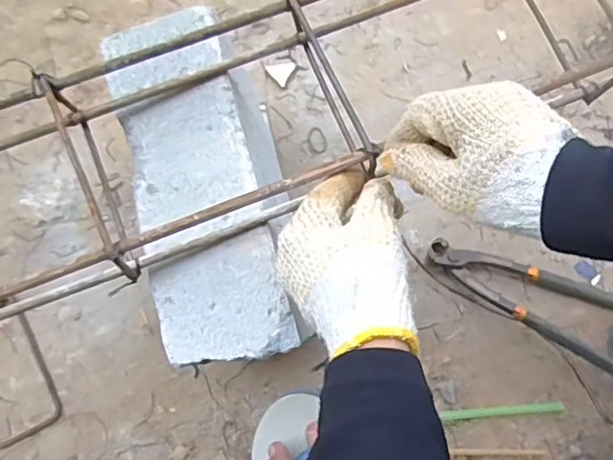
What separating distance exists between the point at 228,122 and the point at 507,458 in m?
0.408

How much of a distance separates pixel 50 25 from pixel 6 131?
0.141 m

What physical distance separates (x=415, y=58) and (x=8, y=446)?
596mm

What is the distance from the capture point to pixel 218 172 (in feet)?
1.502

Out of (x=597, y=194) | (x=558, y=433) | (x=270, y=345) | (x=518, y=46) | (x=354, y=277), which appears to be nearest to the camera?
(x=597, y=194)

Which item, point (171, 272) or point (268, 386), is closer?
point (171, 272)

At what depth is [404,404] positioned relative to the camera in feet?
0.973

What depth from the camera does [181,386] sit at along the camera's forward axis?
59.9 cm

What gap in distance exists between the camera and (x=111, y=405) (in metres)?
0.596

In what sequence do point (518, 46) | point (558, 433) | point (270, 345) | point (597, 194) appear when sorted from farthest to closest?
point (518, 46) > point (558, 433) > point (270, 345) > point (597, 194)

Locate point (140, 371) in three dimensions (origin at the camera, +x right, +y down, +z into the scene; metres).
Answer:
(-0.168, 0.143, 0.605)

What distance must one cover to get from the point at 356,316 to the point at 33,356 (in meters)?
0.427

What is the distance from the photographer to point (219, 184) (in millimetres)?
456

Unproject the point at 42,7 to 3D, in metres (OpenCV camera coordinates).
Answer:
(-0.320, -0.271, 0.735)

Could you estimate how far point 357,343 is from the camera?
0.309 m

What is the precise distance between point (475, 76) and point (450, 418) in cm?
38.9

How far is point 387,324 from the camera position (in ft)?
1.009

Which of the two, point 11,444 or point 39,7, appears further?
point 39,7

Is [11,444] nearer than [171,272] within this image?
No

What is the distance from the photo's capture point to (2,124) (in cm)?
70.6

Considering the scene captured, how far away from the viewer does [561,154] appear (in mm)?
295

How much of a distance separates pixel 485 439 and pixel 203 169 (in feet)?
1.226

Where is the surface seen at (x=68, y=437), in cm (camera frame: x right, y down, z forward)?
(-23.2, 20.2, 58.8)
